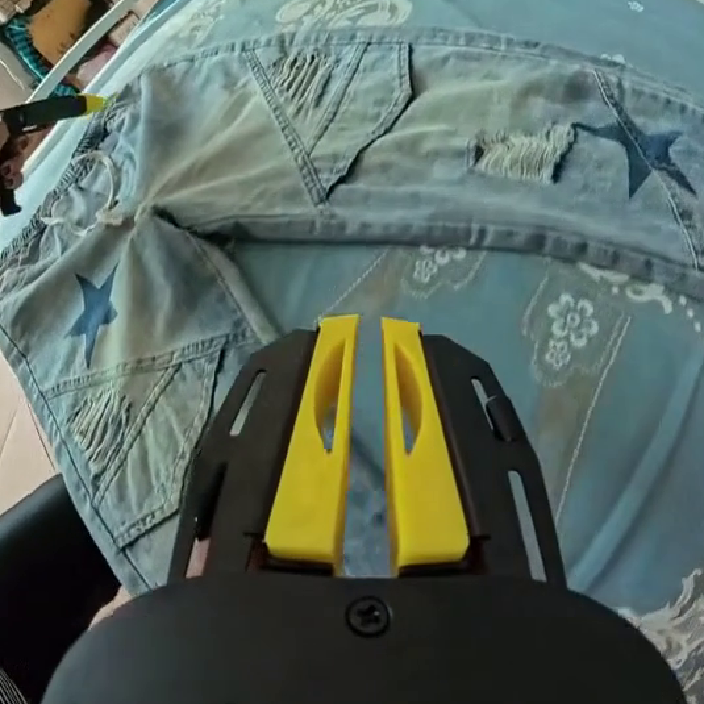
What's the distance from my viewpoint to pixel column 348, row 91 in centimetres? Round it.
Answer:
34 cm.
What's the camera's distance to pixel column 505, row 129 in centimetres? Round it.
Answer:
28 cm.
Let me know the depth of pixel column 59, row 294. Measure in centimetres. Round it.
Answer:
38 cm.
What's the length of the vector from pixel column 195, row 126 to pixel column 111, row 316 in centimetres? Round it.
Answer:
25 cm.
